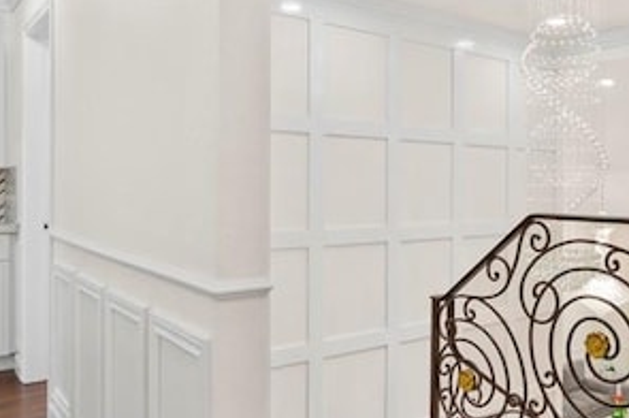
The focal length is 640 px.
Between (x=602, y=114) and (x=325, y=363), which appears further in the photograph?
(x=602, y=114)

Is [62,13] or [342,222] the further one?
[342,222]

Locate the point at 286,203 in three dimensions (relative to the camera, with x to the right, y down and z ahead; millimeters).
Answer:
(-137, -41, 3996)

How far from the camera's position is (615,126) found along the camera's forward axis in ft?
16.9

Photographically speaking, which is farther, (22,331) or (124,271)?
(22,331)

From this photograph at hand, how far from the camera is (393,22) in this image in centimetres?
436

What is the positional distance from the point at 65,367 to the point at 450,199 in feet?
8.66

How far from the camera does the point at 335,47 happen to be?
4.16 meters

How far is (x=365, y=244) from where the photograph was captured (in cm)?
433

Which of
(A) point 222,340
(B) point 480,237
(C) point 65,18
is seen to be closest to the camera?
(A) point 222,340

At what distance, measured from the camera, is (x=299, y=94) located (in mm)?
4041

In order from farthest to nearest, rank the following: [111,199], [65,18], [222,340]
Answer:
[65,18] > [111,199] > [222,340]

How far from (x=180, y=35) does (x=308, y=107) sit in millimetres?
2161

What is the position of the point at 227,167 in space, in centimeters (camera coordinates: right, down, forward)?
(-21, -11, 170)

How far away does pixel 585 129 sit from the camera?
485 centimetres

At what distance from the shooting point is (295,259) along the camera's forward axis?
4.05 m

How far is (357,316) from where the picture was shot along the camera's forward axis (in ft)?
14.2

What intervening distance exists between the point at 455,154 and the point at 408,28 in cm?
100

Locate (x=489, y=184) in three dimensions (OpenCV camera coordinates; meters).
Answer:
(1.40, -0.20, 4.93)

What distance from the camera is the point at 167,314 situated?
2.09m

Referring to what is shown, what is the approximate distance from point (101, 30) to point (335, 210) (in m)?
1.90

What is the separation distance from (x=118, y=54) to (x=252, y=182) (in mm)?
1086

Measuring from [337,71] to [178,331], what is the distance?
8.46 feet
